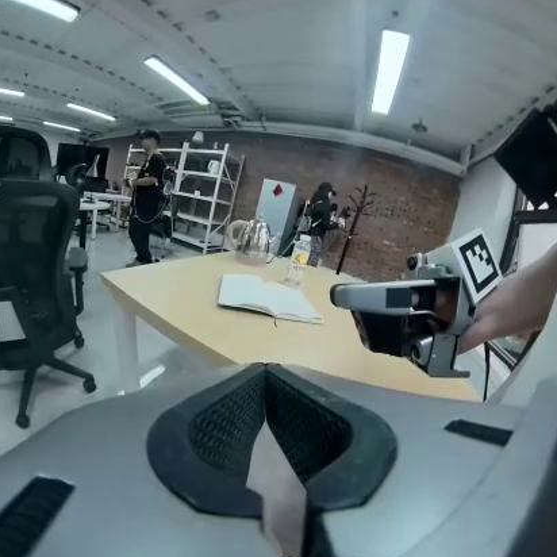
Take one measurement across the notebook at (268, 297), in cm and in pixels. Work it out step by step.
Real size ≈ 28.1 cm
Opposite edges: (220, 287), (313, 307)
Size in the image = √((313 - 220)² + (307 - 287)²) = 95 px
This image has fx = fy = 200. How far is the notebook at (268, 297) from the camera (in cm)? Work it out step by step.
Distance = focal length · real size / size in the image = 200 · 28.1 / 95 = 59.2 cm
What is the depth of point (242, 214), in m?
3.99
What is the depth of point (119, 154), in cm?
468.3
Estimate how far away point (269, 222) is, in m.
3.19
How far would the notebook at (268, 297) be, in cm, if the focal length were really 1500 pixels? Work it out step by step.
Distance = focal length · real size / size in the image = 1500 · 28.1 / 95 = 443.7 cm
